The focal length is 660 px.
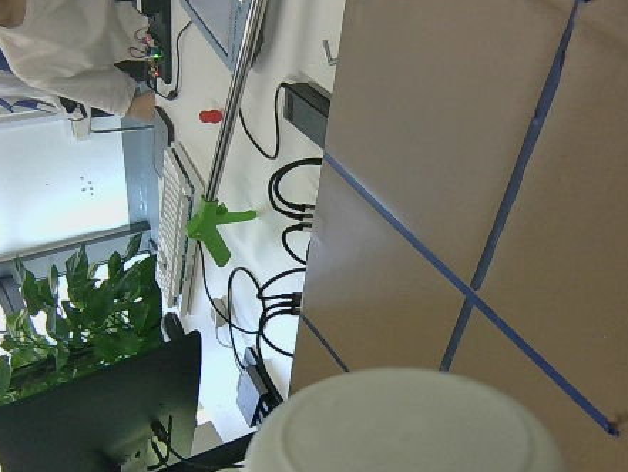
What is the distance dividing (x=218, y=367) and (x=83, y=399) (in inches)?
18.22

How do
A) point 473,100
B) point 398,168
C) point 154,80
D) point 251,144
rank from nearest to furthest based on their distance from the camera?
point 473,100 → point 398,168 → point 251,144 → point 154,80

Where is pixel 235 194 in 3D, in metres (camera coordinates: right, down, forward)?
(-0.131, -0.069, 1.123)

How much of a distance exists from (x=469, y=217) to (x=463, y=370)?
0.490 ft

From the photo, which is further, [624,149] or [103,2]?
[103,2]

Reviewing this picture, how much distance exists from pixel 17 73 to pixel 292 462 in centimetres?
160.3

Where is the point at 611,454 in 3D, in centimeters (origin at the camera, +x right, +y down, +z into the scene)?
(22.0, 16.1, 47.3)

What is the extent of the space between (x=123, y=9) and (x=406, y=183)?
1.114 m

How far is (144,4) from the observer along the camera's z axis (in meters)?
1.152

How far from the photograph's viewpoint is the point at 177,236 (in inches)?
53.05

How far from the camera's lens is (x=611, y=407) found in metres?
0.462

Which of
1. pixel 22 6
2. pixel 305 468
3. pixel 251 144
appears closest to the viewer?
pixel 305 468

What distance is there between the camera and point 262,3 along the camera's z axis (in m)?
0.810

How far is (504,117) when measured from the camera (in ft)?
1.590

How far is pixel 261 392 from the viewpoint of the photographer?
1.186 m

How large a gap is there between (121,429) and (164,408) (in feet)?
0.242

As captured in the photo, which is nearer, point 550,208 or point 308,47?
point 550,208

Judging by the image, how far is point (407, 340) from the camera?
665 millimetres

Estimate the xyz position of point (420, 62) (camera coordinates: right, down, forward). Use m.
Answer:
(0.088, -0.142, 0.547)

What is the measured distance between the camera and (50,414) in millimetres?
954

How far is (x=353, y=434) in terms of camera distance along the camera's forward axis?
0.122 m

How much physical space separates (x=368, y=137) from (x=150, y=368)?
57.2 centimetres

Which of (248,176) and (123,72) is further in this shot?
(123,72)
